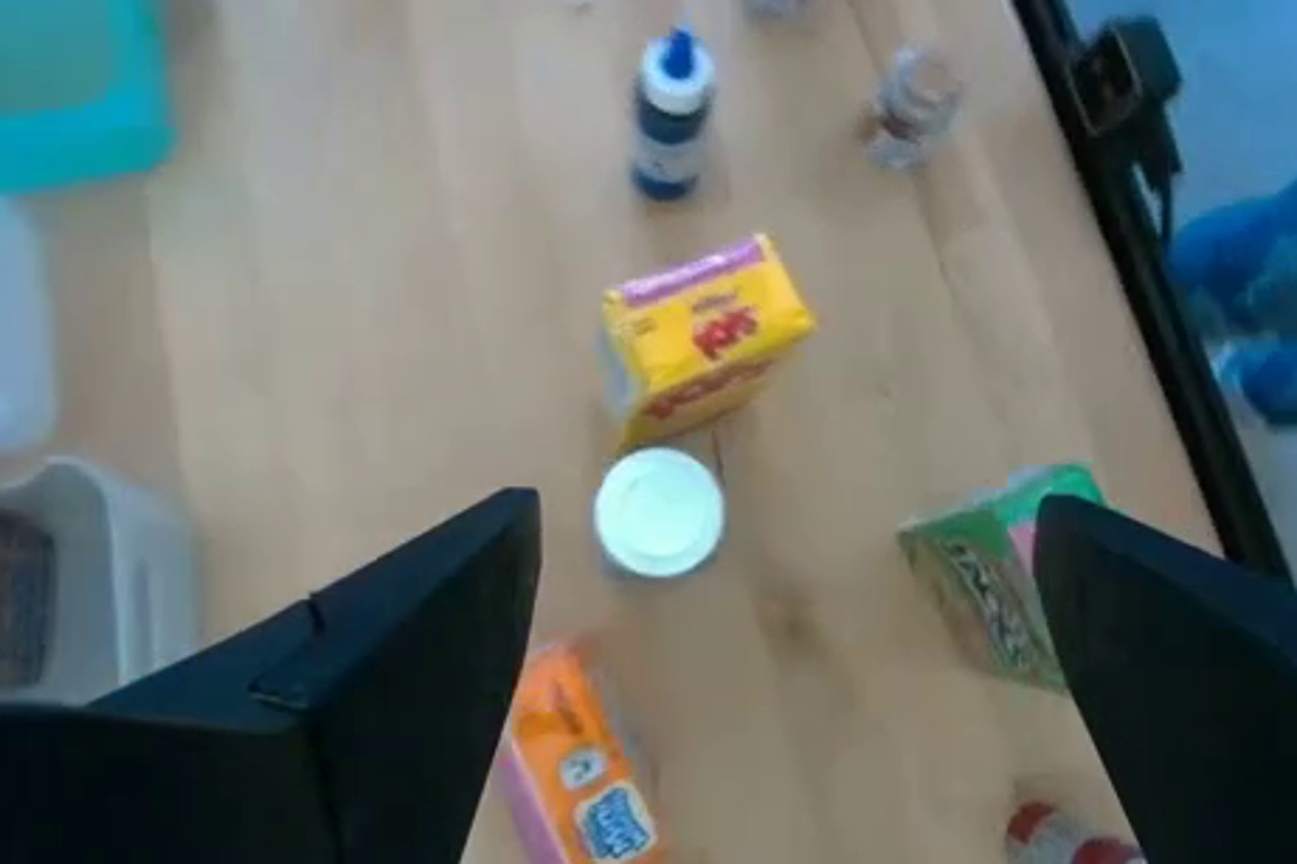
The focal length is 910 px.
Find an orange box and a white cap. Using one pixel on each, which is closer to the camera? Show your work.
Orange box: at (580, 786), depth ≈ 27.7 cm
White cap: at (656, 510), depth ≈ 31.8 cm
Depths: 27.7 < 31.8
Closer to the camera: orange box
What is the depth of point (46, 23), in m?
0.454
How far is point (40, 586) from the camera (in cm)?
37.8
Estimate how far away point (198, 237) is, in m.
0.434
